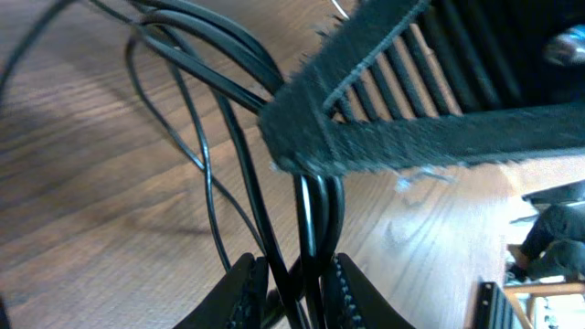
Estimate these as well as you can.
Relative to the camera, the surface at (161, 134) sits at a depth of 24.1 centimetres.
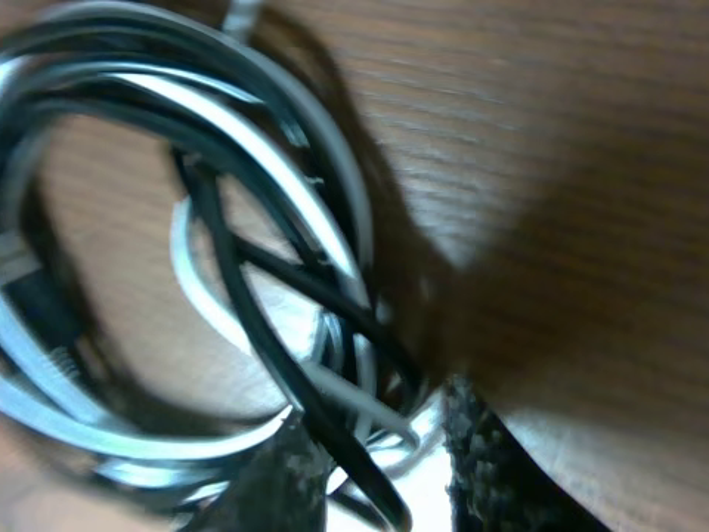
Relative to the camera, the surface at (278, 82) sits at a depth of 9.6 centimetres.
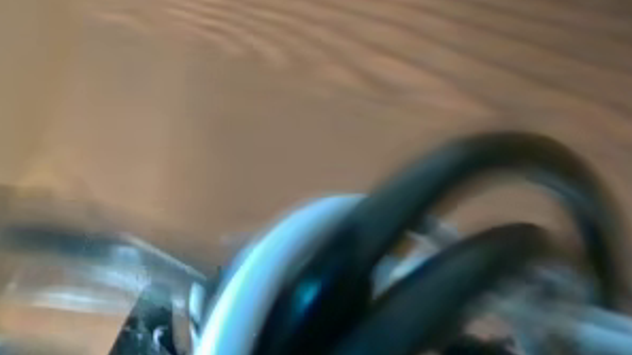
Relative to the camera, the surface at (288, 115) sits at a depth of 46.1 centimetres.
